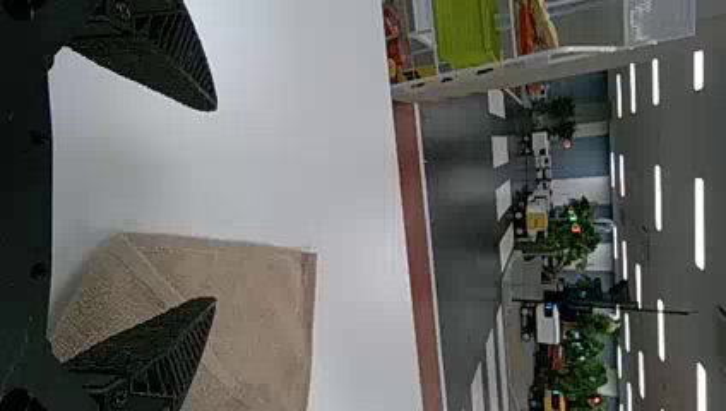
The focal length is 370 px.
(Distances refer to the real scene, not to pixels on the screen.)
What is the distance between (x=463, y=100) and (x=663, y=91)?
4.473 meters

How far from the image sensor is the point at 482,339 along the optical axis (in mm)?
4837

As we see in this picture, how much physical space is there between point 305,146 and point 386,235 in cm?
21.4

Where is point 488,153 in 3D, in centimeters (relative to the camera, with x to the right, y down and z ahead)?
(204.7, -82.6, 603.9)

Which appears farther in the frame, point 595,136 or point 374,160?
point 595,136

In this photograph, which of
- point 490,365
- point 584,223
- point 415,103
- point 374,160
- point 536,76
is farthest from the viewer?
point 584,223

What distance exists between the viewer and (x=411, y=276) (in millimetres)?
2890

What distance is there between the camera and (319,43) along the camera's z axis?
43.7 cm

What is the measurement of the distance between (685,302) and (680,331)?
0.565 metres

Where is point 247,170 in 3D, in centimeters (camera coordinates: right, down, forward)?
(-10.4, -3.0, 33.3)

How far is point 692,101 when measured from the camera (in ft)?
16.911

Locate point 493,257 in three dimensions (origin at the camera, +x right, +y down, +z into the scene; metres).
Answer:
(2.098, 0.865, 5.943)

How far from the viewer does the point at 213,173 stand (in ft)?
0.978

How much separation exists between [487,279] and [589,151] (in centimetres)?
689.7

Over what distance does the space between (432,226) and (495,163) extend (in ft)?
12.293

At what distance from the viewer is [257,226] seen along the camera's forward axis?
0.342 meters

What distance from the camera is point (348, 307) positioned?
46.6cm

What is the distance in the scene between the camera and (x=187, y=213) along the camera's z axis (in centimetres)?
27.6

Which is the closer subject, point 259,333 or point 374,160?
point 259,333

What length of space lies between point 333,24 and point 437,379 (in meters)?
3.414

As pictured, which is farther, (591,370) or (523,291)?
(591,370)

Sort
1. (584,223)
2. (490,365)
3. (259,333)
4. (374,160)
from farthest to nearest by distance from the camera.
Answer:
1. (584,223)
2. (490,365)
3. (374,160)
4. (259,333)

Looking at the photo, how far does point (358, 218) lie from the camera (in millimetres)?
496
